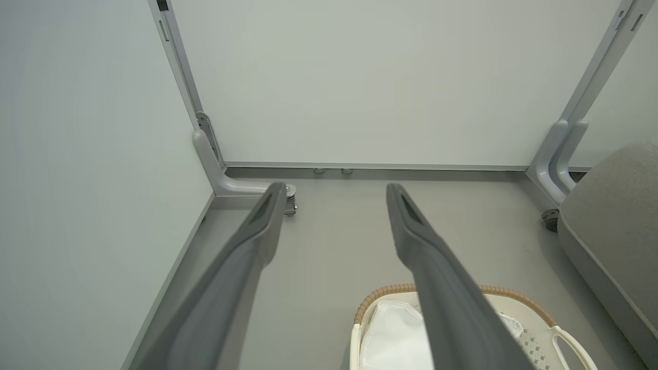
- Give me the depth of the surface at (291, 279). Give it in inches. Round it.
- about 22 in
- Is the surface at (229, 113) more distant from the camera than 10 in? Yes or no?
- yes
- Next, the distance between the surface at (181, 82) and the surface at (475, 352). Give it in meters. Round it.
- about 0.60 m
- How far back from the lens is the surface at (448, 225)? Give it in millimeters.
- about 675 mm
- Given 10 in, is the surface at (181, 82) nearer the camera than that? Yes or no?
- no
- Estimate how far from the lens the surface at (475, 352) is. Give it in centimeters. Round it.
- about 5 cm
